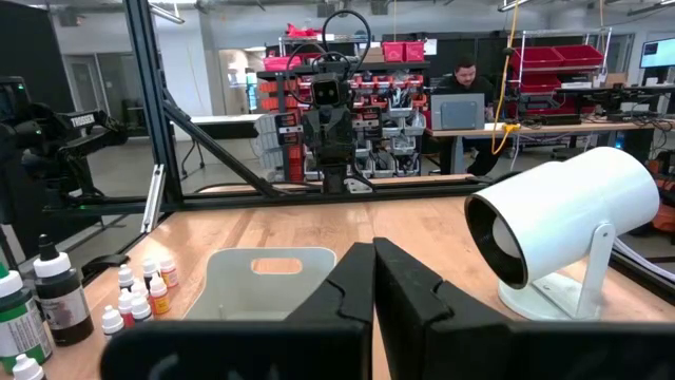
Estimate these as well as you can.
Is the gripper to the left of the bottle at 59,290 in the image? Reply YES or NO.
NO.
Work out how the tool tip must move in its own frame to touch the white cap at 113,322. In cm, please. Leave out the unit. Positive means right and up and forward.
(-23.8, -18.6, 17.9)
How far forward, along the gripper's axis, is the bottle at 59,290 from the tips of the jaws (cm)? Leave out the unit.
19.1
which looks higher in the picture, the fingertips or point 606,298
The fingertips.
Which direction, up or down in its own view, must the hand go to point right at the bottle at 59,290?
down
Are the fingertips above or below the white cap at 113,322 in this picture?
Above.
